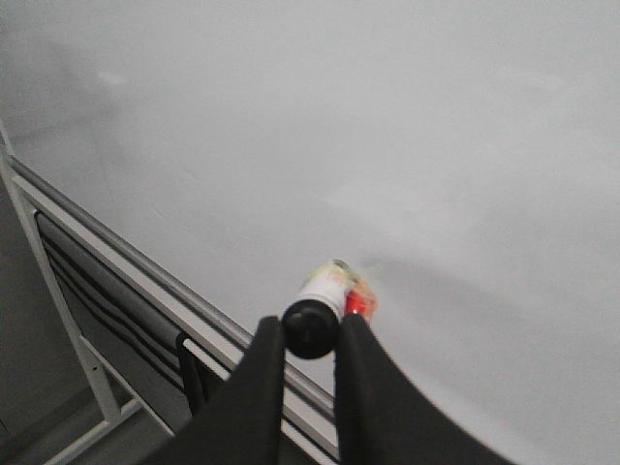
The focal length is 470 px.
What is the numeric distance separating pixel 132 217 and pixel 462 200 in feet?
1.223

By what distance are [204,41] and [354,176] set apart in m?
0.127

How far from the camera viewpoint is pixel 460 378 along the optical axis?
0.263 meters

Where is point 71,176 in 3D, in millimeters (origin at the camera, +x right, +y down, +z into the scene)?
(-286, -54, 563)

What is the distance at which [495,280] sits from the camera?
220 mm

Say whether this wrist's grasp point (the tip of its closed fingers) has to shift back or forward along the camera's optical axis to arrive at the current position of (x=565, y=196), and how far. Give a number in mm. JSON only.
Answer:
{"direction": "forward", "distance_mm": 67}

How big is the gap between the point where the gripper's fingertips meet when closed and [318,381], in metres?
0.276

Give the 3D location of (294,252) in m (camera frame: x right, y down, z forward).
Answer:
(-0.013, 0.020, 0.318)

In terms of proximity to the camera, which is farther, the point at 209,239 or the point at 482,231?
the point at 209,239

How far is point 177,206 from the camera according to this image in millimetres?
405

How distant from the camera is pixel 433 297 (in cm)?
25.1

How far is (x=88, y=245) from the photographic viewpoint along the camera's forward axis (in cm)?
62.0

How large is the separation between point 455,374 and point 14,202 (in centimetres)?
78.3

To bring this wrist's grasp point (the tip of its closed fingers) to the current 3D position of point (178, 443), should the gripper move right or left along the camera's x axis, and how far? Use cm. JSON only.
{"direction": "left", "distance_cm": 1.9}

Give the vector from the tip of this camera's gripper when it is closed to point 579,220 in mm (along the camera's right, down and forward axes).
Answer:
(102, -33, 67)

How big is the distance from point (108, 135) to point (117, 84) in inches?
2.65

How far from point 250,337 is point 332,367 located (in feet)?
0.330

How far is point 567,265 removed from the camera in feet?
0.638

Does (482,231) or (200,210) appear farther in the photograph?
(200,210)

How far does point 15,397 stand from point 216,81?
111.1cm

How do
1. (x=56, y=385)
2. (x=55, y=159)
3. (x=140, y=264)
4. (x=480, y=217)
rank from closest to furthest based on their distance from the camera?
1. (x=480, y=217)
2. (x=140, y=264)
3. (x=55, y=159)
4. (x=56, y=385)

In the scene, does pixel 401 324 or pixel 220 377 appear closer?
pixel 401 324

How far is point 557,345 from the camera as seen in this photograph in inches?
8.37

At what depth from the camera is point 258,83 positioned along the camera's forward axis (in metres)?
0.272

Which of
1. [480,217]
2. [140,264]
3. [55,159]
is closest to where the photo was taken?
[480,217]

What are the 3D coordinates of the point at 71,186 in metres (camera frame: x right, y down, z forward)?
(-0.294, -0.044, 0.579)

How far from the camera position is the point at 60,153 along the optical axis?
55.0 cm
